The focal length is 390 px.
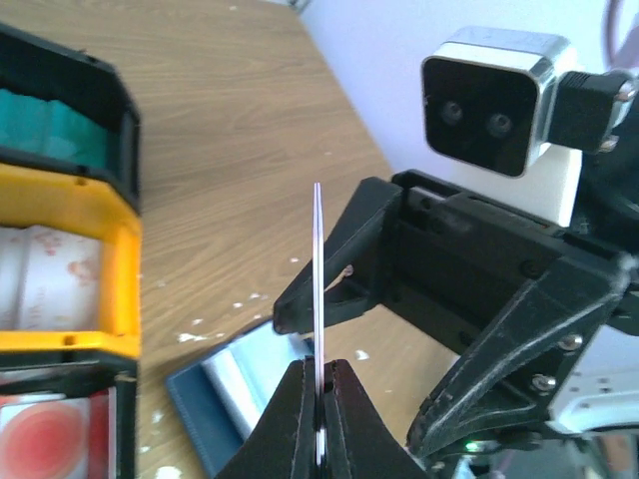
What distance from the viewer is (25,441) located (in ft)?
0.819

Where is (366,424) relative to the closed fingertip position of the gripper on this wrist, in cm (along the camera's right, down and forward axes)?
(0.7, -0.5, -3.3)

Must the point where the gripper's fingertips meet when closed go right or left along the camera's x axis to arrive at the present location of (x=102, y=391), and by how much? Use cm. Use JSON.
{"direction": "left", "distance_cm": 15.2}

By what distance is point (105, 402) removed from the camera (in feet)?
0.873

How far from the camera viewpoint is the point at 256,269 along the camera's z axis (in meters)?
0.447

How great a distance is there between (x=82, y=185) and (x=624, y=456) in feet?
3.955

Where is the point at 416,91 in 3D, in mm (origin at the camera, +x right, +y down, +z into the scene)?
(184, -284, 727)

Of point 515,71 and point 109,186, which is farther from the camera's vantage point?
point 109,186

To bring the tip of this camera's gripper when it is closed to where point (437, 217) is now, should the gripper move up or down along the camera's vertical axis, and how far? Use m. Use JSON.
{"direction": "up", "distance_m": 0.046}

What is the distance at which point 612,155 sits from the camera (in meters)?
0.177

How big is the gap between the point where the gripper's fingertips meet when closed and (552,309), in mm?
78

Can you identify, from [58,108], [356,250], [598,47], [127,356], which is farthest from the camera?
[598,47]

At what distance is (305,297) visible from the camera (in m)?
0.145

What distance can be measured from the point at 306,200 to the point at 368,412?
495 mm

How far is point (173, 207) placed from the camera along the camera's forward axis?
16.07 inches

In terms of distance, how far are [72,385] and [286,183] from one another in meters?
0.346

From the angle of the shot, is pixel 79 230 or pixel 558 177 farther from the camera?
pixel 79 230

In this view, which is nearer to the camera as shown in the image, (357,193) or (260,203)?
(357,193)

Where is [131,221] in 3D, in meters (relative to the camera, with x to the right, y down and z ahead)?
(-0.155, -0.019, 0.324)

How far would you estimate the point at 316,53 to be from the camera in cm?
74.4

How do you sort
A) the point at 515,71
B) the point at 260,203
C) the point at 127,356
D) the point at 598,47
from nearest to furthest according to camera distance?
the point at 515,71
the point at 127,356
the point at 260,203
the point at 598,47

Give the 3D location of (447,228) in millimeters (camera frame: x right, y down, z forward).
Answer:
(55, -7, 165)

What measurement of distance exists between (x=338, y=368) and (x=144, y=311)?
30.9cm

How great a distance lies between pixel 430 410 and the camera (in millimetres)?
107

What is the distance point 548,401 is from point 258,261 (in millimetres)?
348

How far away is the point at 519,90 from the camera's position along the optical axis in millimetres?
122

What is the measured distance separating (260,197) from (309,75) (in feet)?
1.041
